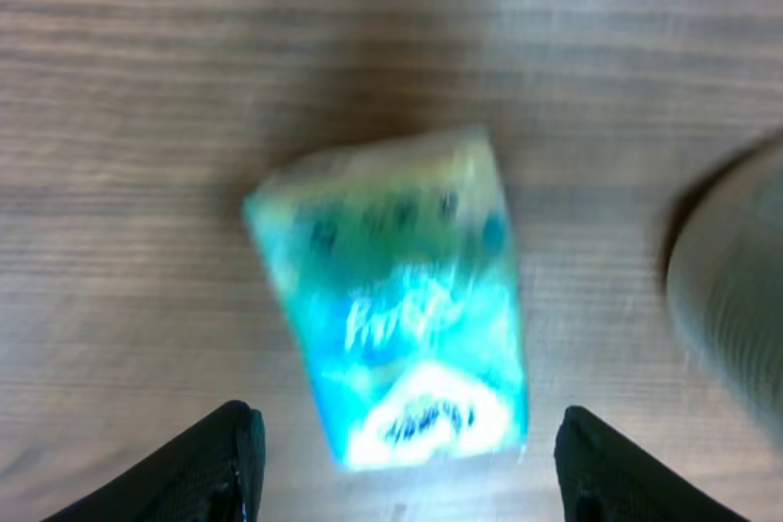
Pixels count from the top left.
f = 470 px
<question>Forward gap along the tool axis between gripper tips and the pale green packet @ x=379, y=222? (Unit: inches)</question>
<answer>0.5 inches</answer>
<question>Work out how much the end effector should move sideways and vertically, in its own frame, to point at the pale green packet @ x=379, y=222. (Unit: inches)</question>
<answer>left: 0.2 inches, up: 1.5 inches</answer>
